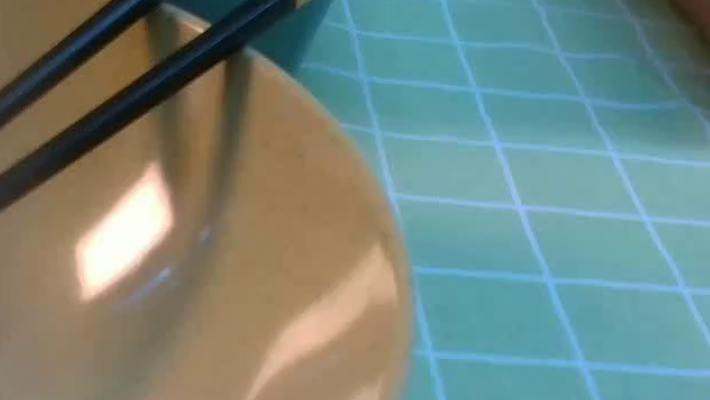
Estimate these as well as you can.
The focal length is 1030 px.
In this image, the depth of the surface at (281, 225) is roughly 24.8 cm.
Depth-wise, the surface at (525, 230) exceeds the surface at (216, 168) by 11.1 cm.
From where the picture was taken, the surface at (158, 390) is about 24.6 cm away.
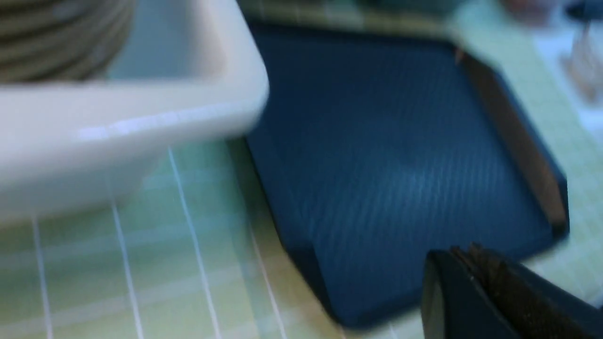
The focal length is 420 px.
In this image, the depth of the surface at (541, 275) is roughly 47.9 cm.
Depth-wise, the surface at (414, 297) exceeds the surface at (63, 190) by 11.8 cm.
From where the picture was taken, the surface at (313, 36) is about 48.8 cm away.
